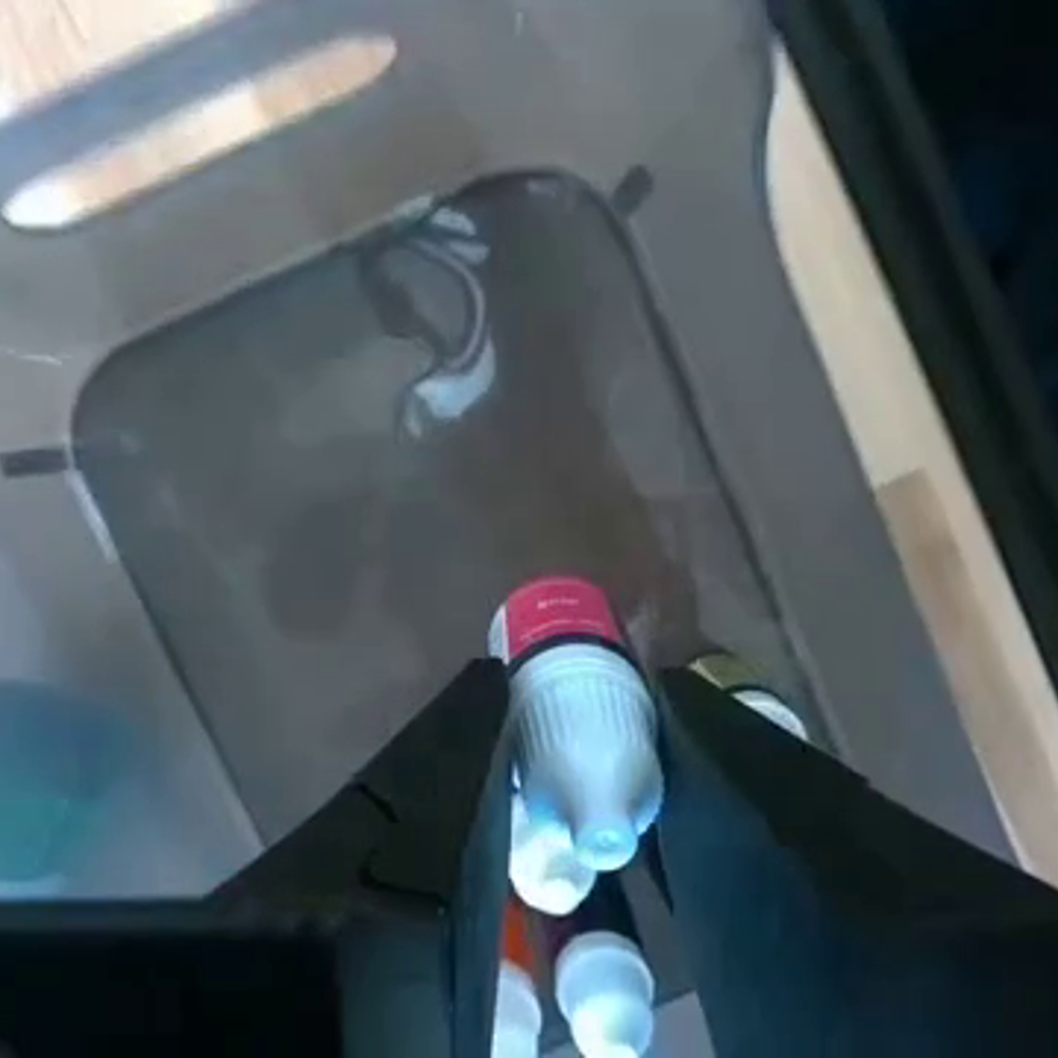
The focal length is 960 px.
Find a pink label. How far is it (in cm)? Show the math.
Pixel: (559, 603)
Opposite edges: (507, 621), (609, 606)
Size in the image = sqrt((609 - 507)^2 + (621 - 606)^2) = 103 px
Actual size ≈ 1.2 cm
Distance from the camera = focal length * actual size / size in the image = 960 * 1.2 / 103 = 11.2 cm
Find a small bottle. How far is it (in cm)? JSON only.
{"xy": [580, 692], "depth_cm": 9.8}
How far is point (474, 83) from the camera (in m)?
0.186
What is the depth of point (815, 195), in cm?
19.0
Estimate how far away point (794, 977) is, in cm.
6.6
